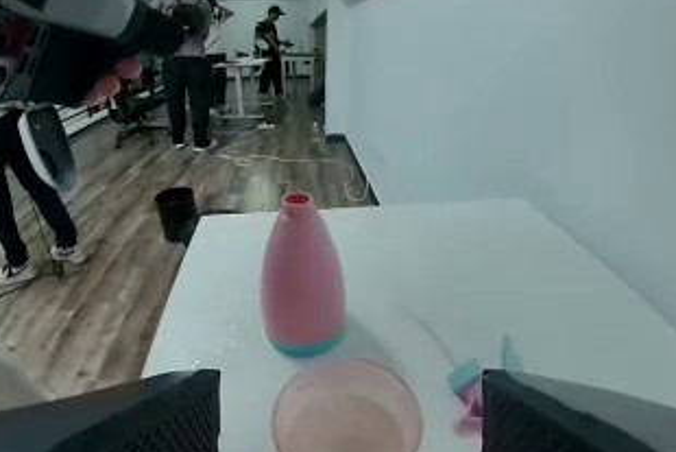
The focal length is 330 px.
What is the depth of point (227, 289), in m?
0.386
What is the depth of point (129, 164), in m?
2.917
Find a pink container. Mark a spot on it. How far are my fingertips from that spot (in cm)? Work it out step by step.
Where the fingertips would meet: at (321, 366), depth ≈ 10.7 cm
Pink container: at (299, 278), depth ≈ 27.1 cm
Forward = object depth − fingertip depth = 27.1 − 10.7 = 16.4 cm
Right of the fingertips ≈ -2.8 cm
Down from the fingertips ≈ 0.3 cm
Straight-line distance = √(forward² + right² + down²) = √(16.4² + (-2.8)² + 0.3²) = 16.6 cm
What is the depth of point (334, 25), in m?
3.084
